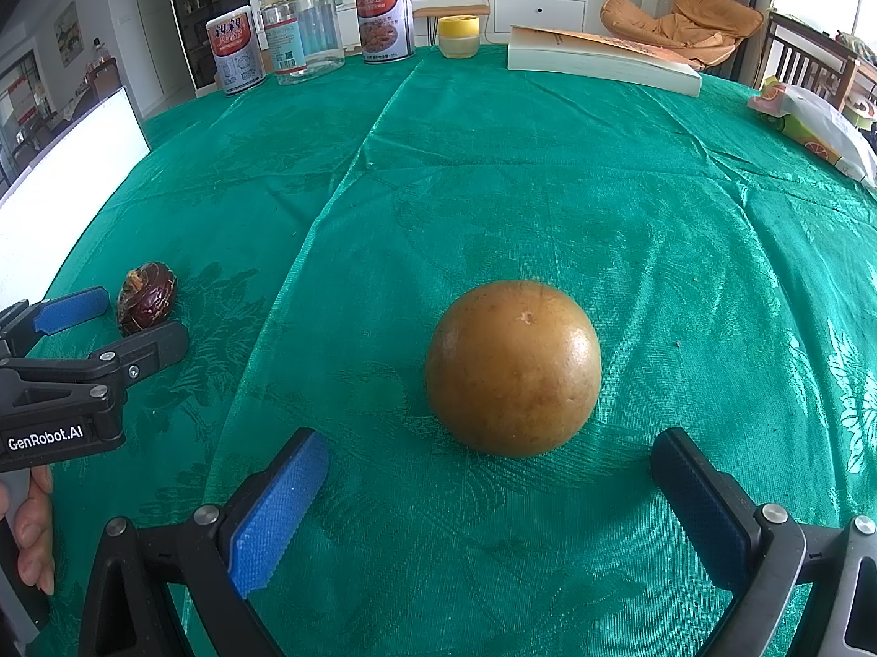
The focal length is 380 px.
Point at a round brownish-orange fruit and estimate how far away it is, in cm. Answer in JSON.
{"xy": [511, 370], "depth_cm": 8.5}
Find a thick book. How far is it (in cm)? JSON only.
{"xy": [536, 49], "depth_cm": 30.0}
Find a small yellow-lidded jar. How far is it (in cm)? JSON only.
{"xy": [456, 31], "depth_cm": 32.4}
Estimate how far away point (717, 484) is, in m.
0.071
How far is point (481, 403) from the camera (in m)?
0.086
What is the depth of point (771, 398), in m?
0.117
